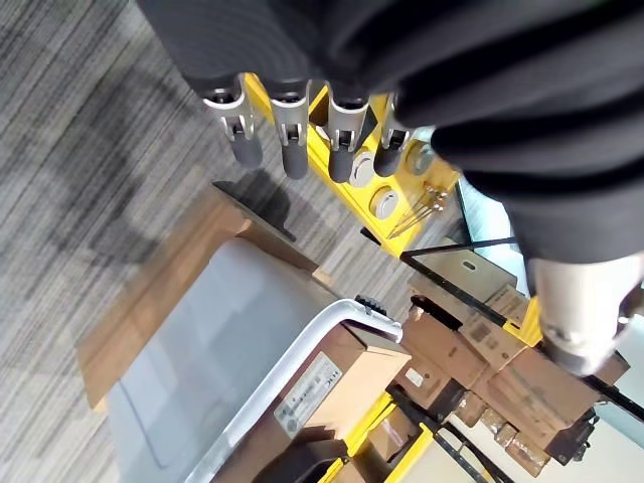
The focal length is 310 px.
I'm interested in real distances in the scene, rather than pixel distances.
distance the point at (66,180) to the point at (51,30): 0.226 m
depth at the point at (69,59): 0.474 m
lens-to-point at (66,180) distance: 0.550 m
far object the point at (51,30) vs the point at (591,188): the point at (51,30)
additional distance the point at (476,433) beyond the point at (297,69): 1.812 m
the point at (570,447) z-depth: 1.596 m
